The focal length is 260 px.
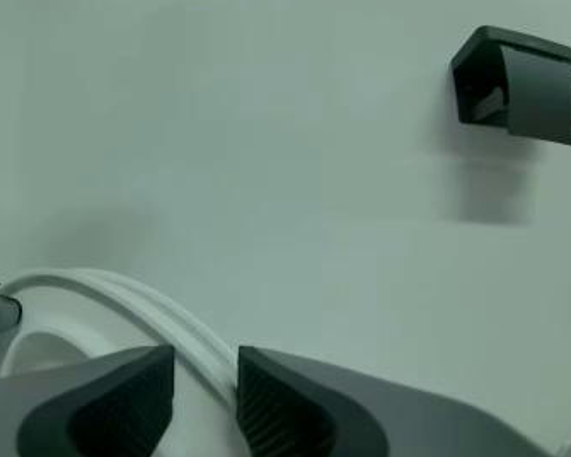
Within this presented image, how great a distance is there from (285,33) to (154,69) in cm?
26.1

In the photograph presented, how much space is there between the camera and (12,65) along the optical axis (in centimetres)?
41.4

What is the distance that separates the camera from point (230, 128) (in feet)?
1.330

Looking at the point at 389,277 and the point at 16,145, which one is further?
the point at 16,145

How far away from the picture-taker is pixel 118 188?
445 mm

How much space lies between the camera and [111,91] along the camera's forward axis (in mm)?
427

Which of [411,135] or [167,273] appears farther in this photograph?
[167,273]

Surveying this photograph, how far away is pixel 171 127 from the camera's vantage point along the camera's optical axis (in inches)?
16.43

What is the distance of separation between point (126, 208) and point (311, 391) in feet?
1.640

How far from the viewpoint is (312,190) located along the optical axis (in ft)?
1.310

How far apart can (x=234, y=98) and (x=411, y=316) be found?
0.452m

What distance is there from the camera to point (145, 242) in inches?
17.56

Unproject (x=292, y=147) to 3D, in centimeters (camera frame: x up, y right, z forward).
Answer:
(12.5, 1.3, 39.7)

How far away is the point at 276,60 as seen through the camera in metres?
0.384

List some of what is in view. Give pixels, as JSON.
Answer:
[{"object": "black box", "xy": [520, 87]}]

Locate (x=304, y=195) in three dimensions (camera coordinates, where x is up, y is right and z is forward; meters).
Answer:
(0.051, 0.029, 0.401)

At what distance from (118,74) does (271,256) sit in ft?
1.641
